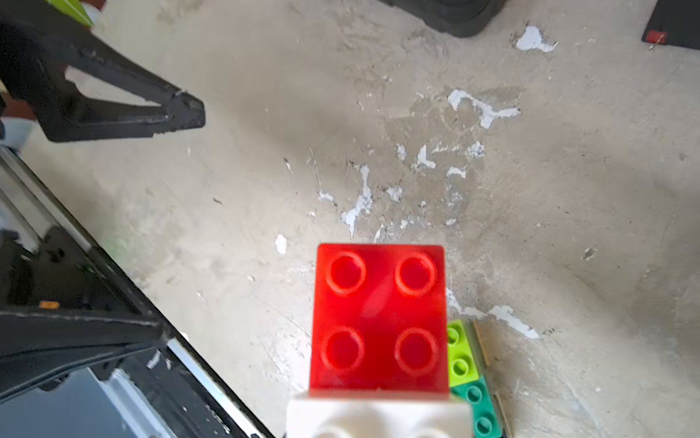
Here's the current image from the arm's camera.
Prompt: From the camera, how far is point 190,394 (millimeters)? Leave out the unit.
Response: 370

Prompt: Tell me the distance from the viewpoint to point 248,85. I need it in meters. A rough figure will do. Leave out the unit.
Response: 0.43

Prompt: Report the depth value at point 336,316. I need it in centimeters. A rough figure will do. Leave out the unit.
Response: 9

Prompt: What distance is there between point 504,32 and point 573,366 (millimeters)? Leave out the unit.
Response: 253

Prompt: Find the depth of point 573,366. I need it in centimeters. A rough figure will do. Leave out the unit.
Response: 25

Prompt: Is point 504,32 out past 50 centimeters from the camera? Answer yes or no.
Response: No.

